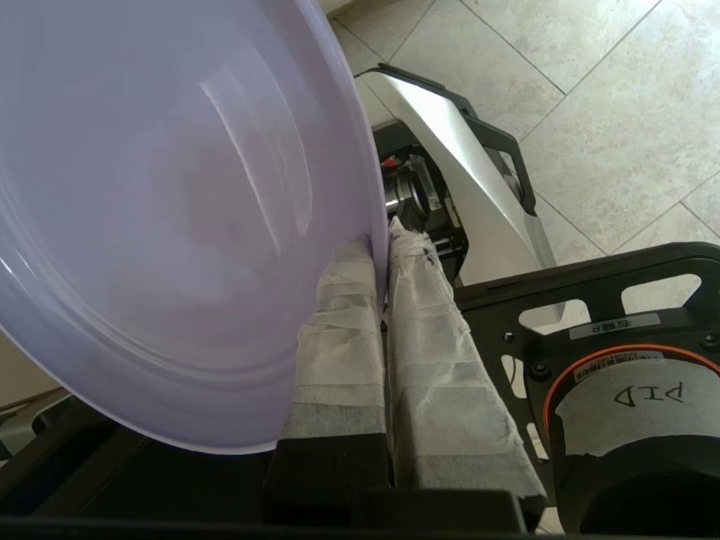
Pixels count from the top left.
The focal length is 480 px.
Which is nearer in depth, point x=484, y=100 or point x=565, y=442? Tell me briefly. Point x=565, y=442, by the look of it.
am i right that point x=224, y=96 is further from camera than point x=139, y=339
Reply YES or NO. NO
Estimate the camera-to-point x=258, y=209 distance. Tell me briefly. 0.192 meters from the camera.
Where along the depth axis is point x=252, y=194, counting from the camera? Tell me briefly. Roughly 0.191 meters from the viewpoint.
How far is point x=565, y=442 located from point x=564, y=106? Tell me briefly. Roughly 0.983 meters.
